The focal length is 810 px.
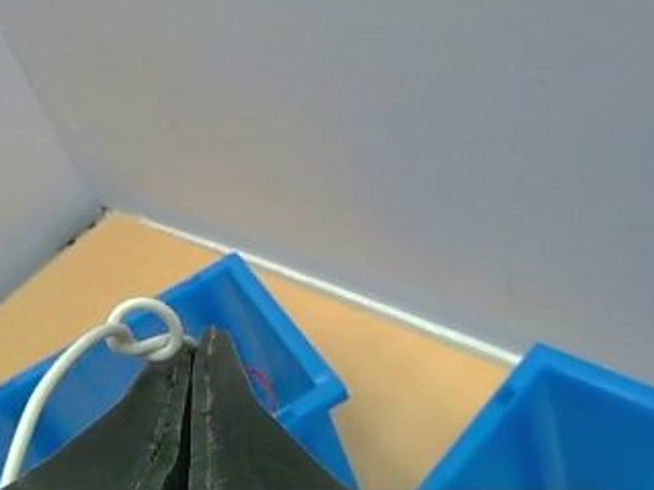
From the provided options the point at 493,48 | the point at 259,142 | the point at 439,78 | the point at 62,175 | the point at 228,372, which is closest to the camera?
the point at 228,372

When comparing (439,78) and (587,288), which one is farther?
(587,288)

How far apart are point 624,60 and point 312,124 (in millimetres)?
217

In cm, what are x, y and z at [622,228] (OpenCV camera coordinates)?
(14.4, -0.8, 41.9)

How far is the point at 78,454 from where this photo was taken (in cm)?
8.7

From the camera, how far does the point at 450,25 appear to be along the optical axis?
0.40 metres

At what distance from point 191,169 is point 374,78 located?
260mm

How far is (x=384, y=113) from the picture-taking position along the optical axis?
476mm

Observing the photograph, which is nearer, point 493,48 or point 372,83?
point 493,48

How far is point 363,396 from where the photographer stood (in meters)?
0.55

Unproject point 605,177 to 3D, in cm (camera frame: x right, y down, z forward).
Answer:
(13.2, -3.2, 40.5)

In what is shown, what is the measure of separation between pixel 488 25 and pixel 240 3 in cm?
17.0

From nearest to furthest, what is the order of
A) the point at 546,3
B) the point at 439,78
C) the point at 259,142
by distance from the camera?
1. the point at 546,3
2. the point at 439,78
3. the point at 259,142

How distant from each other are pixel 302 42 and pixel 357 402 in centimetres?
24.0

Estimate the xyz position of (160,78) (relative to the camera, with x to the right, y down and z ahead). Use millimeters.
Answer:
(-127, -127, 610)

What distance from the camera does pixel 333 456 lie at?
445mm

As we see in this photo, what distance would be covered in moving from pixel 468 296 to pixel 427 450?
0.10 metres

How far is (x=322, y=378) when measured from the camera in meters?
0.42

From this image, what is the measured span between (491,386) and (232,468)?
1.538ft

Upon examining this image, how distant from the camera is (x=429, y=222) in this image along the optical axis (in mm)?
518

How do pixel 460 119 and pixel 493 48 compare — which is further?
pixel 460 119

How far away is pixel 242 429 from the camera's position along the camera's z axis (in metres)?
0.10

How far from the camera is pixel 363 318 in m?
0.61
